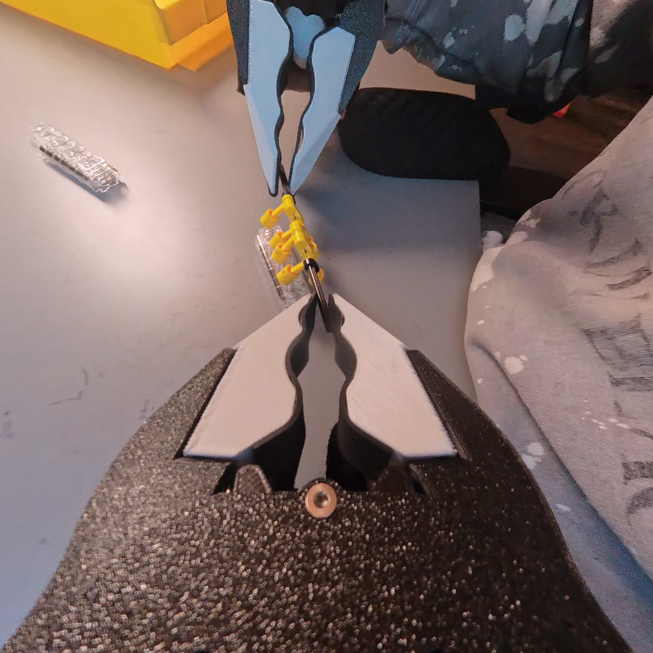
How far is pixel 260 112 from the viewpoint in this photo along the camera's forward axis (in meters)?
0.182

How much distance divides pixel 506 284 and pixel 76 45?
0.489m

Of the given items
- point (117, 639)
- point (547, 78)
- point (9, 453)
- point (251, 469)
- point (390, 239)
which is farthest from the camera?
point (547, 78)

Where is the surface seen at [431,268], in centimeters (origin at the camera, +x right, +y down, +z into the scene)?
(9.0, -4.9, 23.3)

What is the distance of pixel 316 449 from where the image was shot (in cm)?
16.4

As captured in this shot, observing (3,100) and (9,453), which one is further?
(3,100)

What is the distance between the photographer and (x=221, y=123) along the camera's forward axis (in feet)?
0.899

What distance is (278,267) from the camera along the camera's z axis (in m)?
0.202

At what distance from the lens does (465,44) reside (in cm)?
26.3

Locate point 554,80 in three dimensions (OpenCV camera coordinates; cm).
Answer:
(23.1, -24.9, 27.7)

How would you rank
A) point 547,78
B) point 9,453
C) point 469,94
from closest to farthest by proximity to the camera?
point 9,453 < point 547,78 < point 469,94

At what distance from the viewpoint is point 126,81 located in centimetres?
28.1

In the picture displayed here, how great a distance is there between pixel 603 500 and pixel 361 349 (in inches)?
4.43

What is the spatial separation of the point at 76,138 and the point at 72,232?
10.6cm

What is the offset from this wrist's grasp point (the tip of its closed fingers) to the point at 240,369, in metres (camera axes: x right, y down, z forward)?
(-0.028, 0.028, -0.065)

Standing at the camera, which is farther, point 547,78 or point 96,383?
point 547,78

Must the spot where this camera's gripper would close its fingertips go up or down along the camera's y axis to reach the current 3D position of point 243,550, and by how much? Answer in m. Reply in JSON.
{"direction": "down", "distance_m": 0.052}

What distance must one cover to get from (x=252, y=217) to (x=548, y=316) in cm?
21.9

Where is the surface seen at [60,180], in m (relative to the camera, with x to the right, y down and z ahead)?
(-0.214, -0.117, 0.220)

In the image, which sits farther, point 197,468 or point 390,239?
point 390,239

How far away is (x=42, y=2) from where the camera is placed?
0.930 feet

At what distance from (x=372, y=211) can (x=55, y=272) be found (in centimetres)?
24.7

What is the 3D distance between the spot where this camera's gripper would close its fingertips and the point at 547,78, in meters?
0.350

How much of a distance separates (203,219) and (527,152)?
2020mm

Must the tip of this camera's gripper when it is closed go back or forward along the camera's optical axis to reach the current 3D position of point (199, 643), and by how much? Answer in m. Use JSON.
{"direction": "back", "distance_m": 0.116}

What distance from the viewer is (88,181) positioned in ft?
0.693

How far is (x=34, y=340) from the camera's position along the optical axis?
0.551ft
